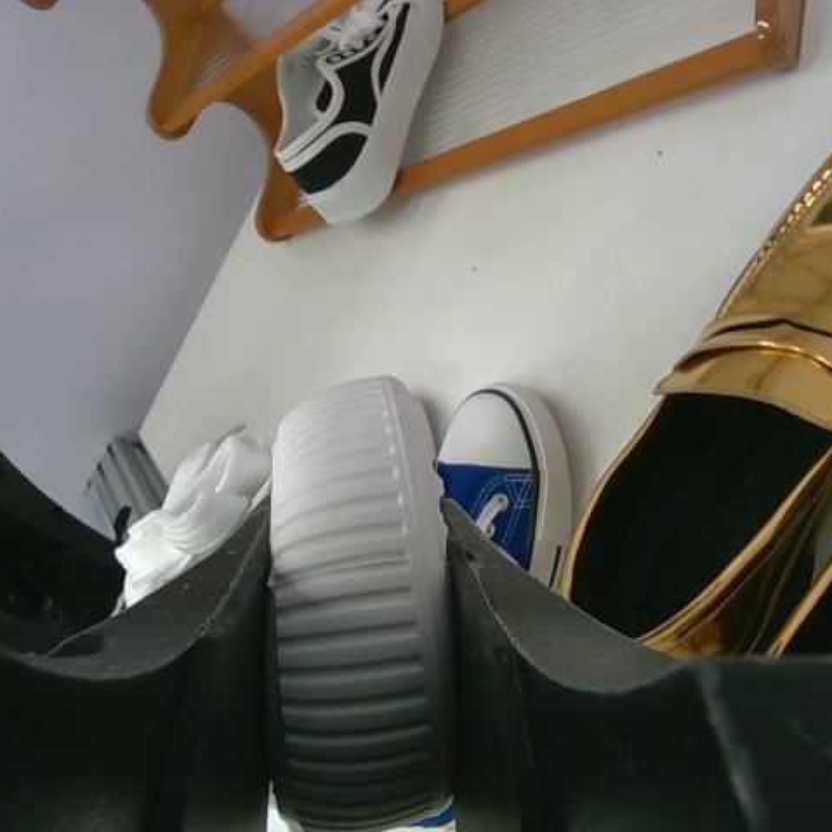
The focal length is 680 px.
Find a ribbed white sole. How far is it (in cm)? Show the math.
Pixel: (356, 591)
Edges: (271, 606), (448, 601)
Span in the image = sqrt((448 - 271)^2 + (606 - 601)^2) = 177 px
Physical span ≈ 2.7 cm
Depth = focal length * physical span / span in the image = 680 * 2.7 / 177 = 10.4 cm
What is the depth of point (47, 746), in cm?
4.4
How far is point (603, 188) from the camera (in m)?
0.437
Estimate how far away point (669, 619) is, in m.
0.238
